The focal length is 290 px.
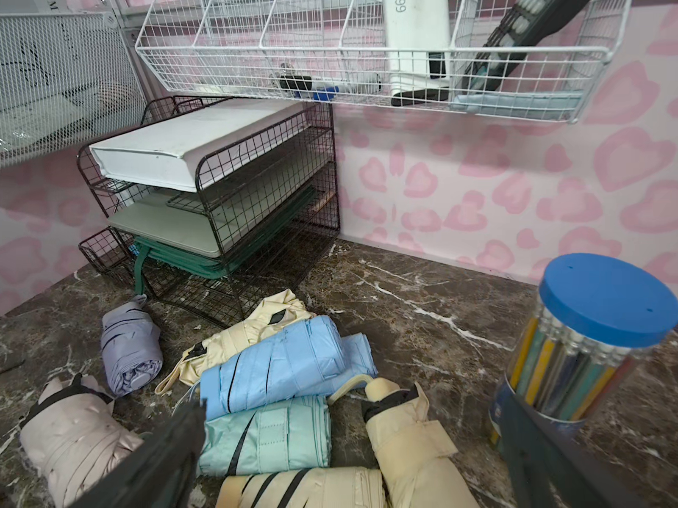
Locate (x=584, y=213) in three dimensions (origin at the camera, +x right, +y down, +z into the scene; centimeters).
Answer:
(36.4, -5.5, 42.4)

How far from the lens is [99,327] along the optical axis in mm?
478

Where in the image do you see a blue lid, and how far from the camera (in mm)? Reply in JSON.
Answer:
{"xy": [607, 298], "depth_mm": 180}

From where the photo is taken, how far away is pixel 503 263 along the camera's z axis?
0.515 metres

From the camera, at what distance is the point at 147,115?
23.98 inches

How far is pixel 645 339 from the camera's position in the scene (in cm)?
16.4

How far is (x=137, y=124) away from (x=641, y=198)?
0.886 m

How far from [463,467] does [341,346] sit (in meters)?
0.167

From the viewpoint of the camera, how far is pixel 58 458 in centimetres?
28.8

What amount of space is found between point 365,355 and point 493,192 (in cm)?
32.4

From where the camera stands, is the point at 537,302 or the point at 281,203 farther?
the point at 281,203

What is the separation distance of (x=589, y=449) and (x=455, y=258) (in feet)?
1.030

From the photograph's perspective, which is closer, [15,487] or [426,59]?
[426,59]

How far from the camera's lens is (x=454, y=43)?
248mm

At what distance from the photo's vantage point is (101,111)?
53.8 centimetres

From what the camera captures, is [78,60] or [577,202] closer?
[577,202]

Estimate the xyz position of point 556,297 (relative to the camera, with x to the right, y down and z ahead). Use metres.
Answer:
(0.142, 0.027, 0.186)

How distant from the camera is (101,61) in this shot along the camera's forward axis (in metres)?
0.520
